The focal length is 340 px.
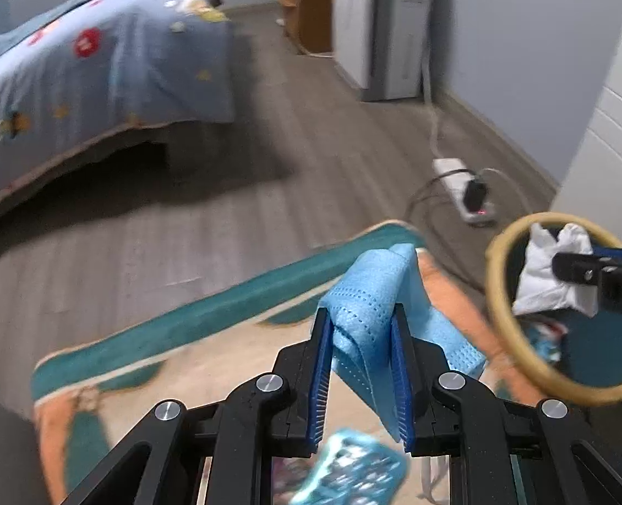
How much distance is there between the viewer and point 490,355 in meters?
0.28

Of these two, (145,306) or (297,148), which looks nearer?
(145,306)

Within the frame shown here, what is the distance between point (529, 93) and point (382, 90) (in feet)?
1.82

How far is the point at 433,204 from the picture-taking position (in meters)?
0.77

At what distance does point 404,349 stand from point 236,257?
64.2 cm

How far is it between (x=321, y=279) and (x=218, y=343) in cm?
12.5

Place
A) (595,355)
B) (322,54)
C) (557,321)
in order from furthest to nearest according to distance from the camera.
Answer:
(322,54) > (557,321) > (595,355)

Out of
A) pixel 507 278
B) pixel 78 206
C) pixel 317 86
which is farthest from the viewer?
pixel 317 86

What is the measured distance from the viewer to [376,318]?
0.365 feet

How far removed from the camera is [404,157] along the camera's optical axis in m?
0.90

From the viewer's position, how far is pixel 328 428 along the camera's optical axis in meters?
0.27

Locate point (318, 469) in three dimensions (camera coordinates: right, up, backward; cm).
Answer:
(-0.1, -18.1, -24.1)

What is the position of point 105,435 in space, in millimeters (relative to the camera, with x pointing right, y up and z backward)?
(-217, -186, -262)

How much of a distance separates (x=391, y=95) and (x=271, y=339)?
1080mm

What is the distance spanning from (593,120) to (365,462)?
24.11 inches

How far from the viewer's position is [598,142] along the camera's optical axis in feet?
1.31

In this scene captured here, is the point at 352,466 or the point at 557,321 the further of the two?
the point at 557,321

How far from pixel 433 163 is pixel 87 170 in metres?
1.14

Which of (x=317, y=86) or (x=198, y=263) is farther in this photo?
(x=317, y=86)

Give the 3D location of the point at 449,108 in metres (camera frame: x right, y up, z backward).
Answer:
(0.473, 0.503, -1.031)

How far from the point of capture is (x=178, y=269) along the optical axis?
27.31 inches

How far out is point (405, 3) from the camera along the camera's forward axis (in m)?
0.85

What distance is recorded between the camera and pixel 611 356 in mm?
311
